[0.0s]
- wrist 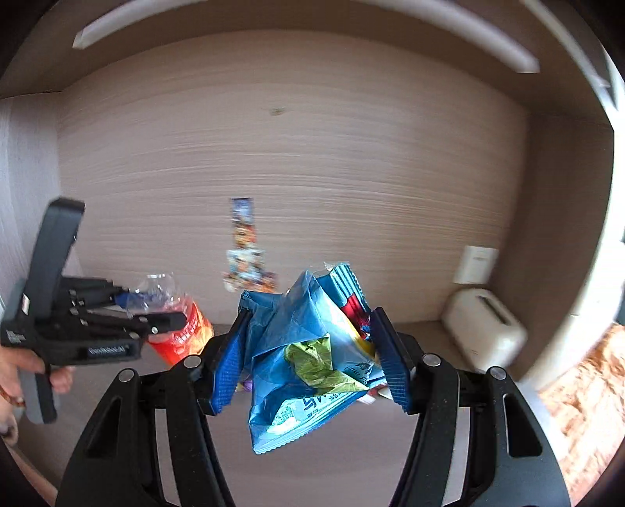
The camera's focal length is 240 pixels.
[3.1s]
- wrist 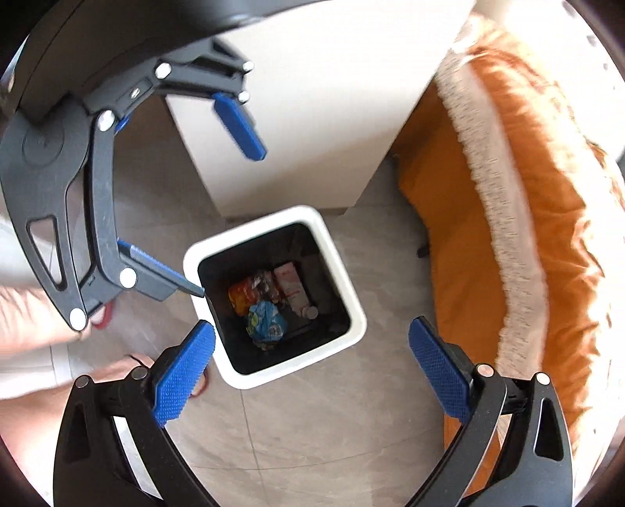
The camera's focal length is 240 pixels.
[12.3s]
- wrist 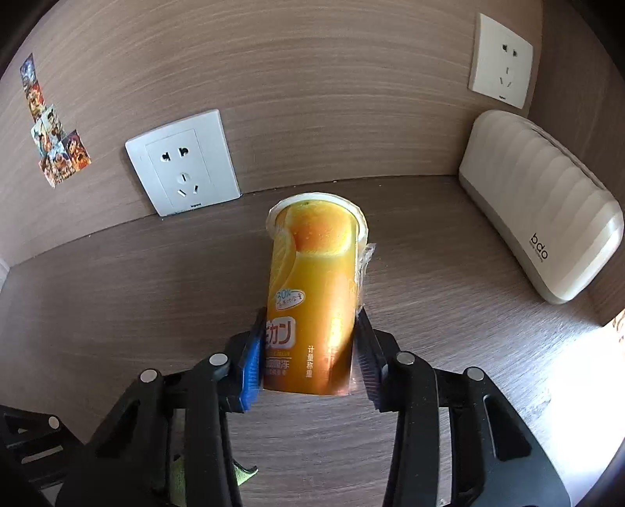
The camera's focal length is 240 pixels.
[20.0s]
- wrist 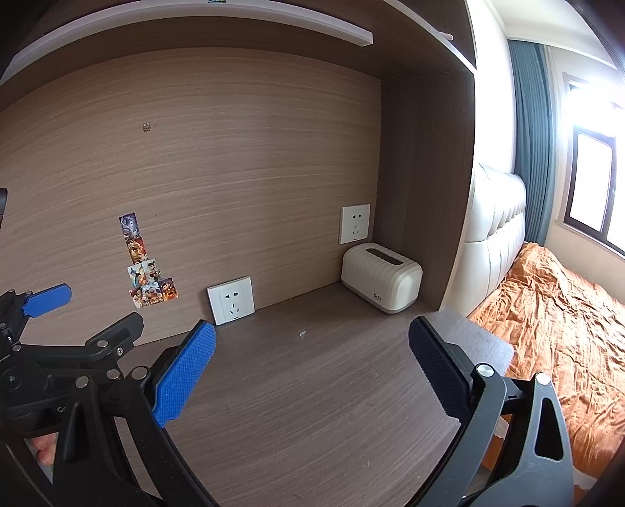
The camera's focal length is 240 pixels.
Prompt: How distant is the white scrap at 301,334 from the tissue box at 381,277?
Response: About 190 mm

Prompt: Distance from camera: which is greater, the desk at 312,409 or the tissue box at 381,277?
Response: The tissue box

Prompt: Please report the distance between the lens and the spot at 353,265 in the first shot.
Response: About 393 mm

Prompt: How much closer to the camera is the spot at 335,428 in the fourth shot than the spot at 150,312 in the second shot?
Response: 277 mm

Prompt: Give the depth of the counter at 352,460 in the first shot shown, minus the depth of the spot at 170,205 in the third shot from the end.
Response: -399 mm

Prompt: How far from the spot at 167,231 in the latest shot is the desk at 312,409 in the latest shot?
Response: About 341 mm

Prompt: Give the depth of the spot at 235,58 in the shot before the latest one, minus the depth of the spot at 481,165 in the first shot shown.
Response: -202 mm

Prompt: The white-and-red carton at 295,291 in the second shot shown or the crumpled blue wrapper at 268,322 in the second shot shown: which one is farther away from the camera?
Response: The white-and-red carton

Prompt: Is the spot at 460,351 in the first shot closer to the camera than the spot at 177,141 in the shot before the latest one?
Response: No

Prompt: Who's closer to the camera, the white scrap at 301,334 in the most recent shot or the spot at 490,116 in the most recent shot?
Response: The white scrap at 301,334 in the most recent shot

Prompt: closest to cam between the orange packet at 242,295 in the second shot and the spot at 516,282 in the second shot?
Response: The spot at 516,282 in the second shot

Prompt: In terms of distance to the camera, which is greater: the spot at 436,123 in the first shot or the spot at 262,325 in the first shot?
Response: The spot at 436,123 in the first shot

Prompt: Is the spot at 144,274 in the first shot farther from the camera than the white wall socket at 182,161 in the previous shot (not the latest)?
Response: Yes

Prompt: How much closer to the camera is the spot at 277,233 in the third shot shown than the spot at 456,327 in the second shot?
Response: 309 mm

